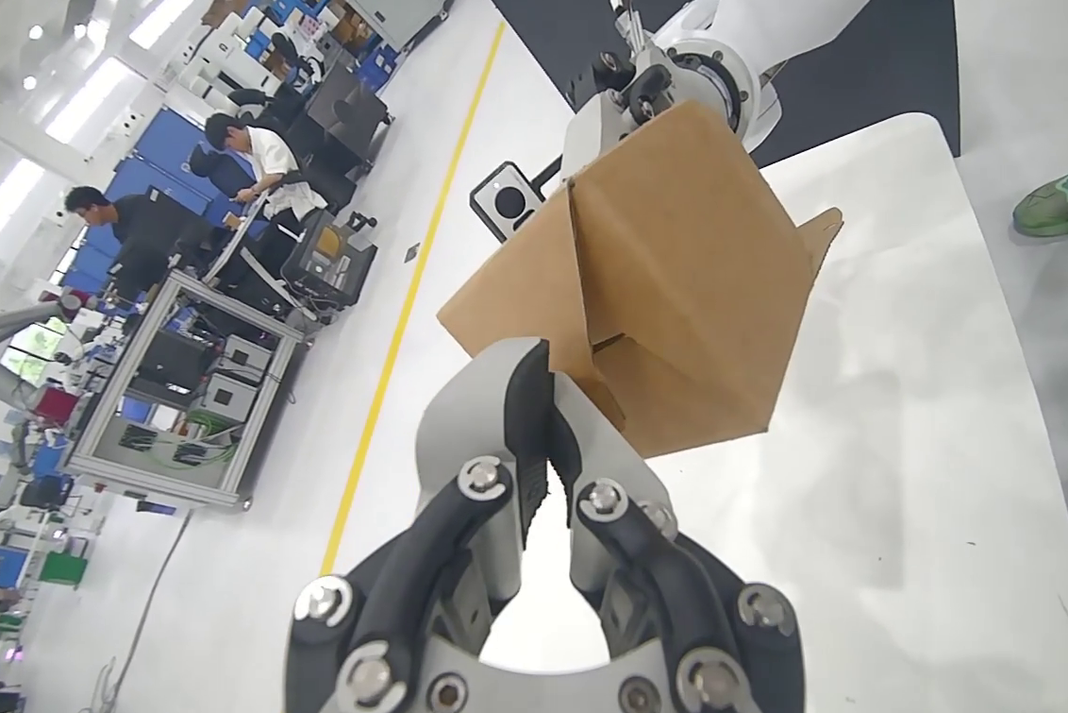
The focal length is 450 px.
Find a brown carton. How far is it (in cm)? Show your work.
Position in the image: (664, 277)
Edge pixels: (549, 199), (781, 382)
Apparent span = √((781 - 549)² + (382 - 199)²) = 295 px
Real span ≈ 8.4 cm
Distance = focal length · real span / apparent span = 450 · 8.4 / 295 = 12.8 cm
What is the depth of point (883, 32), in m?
0.81
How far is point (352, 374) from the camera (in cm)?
250.7
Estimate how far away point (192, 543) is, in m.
3.06
